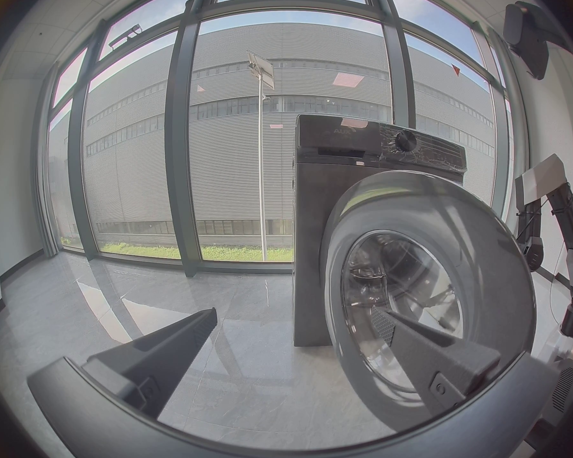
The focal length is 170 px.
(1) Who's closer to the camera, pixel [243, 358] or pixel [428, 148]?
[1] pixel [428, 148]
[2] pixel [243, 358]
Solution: 1
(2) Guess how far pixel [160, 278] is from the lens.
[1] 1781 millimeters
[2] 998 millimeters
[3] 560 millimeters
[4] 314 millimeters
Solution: 2
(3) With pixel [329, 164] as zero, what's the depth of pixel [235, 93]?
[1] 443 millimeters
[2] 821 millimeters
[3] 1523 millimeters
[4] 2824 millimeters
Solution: 1
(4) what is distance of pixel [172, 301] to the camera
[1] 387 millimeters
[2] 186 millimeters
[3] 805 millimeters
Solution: 3
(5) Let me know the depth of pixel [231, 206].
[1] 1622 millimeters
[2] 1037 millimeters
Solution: 2
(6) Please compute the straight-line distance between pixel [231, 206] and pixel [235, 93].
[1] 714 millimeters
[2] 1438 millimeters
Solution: 1
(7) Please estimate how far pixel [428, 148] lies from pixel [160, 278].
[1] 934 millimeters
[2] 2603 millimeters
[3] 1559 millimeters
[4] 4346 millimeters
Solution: 3
